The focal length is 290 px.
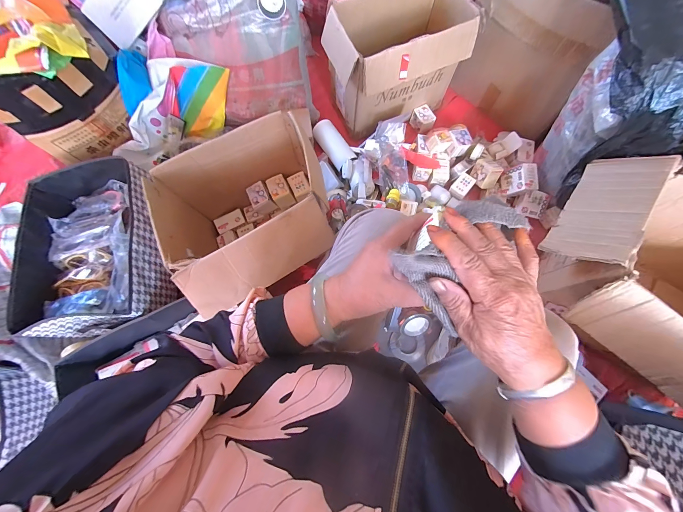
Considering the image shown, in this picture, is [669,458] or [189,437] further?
[669,458]

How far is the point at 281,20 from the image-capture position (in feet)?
2.780

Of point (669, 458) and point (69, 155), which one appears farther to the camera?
point (69, 155)

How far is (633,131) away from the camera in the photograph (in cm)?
61.1

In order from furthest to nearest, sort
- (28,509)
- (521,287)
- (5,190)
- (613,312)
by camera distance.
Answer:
(5,190) > (613,312) > (521,287) > (28,509)

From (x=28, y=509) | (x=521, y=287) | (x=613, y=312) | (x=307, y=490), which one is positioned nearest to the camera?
(x=28, y=509)

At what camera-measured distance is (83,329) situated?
73.7 centimetres

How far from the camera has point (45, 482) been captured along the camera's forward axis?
0.467 feet

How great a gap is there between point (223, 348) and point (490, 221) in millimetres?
290

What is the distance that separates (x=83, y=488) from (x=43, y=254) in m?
0.922

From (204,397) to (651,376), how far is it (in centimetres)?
85.8

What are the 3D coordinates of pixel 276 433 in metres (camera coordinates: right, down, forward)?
(-0.049, 0.132, 0.213)

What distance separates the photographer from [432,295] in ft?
0.831

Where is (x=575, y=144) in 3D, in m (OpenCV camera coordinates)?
(0.599, -0.285, 0.736)

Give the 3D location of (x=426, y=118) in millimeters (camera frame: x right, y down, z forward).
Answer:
(295, -478, 995)

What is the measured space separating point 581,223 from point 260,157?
749 mm

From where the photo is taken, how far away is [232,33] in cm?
87.6

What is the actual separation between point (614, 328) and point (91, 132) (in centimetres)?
135.0

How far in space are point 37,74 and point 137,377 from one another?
77.6 cm

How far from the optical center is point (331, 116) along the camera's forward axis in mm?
1117

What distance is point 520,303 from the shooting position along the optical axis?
0.230 metres

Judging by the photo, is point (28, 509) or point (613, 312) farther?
point (613, 312)

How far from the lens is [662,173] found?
23.42 inches
